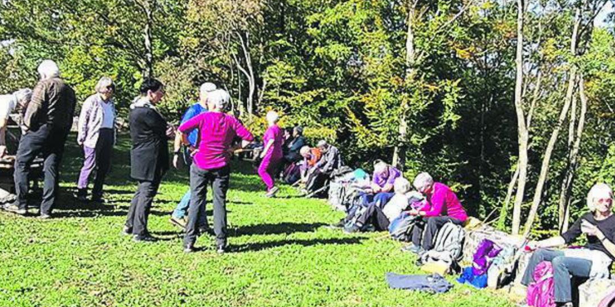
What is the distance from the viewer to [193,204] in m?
6.01

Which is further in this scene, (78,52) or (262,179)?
(78,52)

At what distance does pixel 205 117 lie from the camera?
5.93 meters

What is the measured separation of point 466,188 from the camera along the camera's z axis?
26244mm

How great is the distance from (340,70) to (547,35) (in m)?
8.38

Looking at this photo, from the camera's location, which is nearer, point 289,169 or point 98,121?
point 98,121

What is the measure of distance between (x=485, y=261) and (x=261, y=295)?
261 cm

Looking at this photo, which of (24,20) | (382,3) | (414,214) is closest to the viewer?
(414,214)

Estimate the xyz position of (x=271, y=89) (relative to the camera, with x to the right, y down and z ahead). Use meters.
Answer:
(-1.43, -2.59, 23.25)

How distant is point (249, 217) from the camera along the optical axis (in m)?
8.32

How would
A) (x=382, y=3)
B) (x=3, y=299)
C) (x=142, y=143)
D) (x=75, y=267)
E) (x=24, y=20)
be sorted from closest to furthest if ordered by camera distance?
(x=3, y=299)
(x=75, y=267)
(x=142, y=143)
(x=382, y=3)
(x=24, y=20)

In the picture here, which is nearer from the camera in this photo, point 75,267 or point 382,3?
point 75,267

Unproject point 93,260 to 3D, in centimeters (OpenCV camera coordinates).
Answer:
(-199, 100, 541)

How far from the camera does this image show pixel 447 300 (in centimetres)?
542

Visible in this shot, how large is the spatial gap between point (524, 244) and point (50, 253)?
4.81 metres

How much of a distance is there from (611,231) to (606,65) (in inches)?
629

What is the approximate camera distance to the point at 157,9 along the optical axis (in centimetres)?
2406

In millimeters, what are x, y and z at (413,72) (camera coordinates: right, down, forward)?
(3631, -2778, 19482)

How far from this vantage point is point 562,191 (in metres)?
23.3

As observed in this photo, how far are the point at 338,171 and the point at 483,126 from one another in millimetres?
16392

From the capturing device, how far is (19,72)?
36.7 m

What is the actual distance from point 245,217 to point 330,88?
50.6 ft

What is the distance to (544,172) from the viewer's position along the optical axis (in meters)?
21.2
